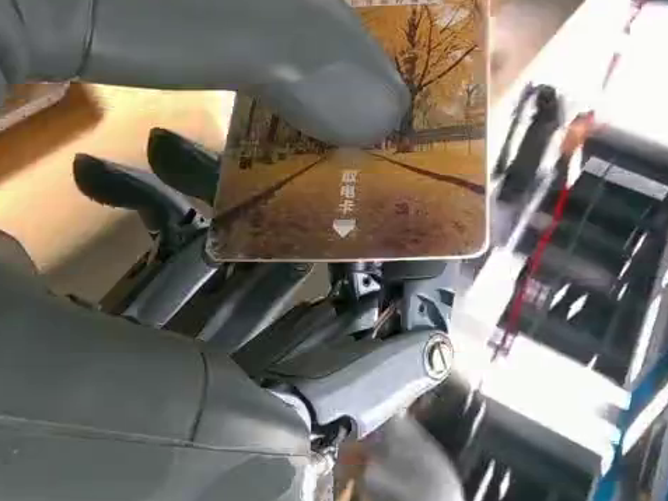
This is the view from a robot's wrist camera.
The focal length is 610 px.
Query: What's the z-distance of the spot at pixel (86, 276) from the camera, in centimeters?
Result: Around 57.1 cm.
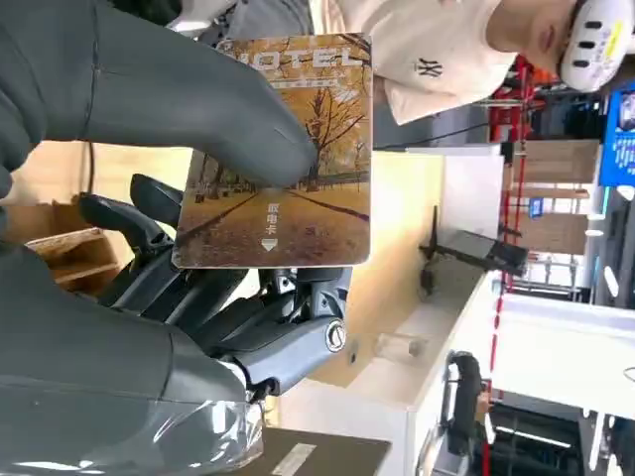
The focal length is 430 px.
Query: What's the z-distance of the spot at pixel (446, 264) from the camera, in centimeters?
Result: Around 194.9 cm.
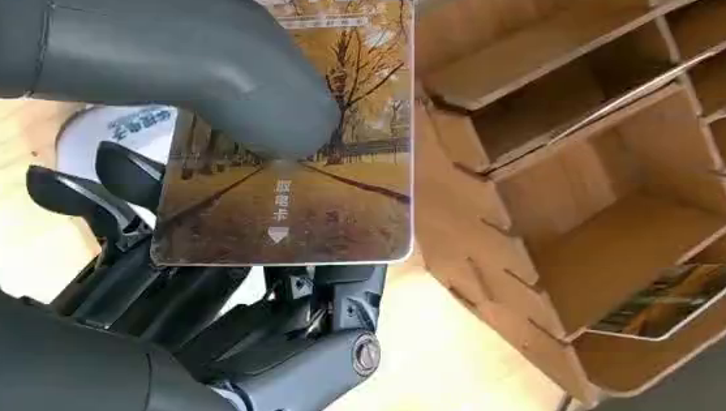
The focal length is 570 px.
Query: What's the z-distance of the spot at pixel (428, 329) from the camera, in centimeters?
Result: Around 37.1 cm.
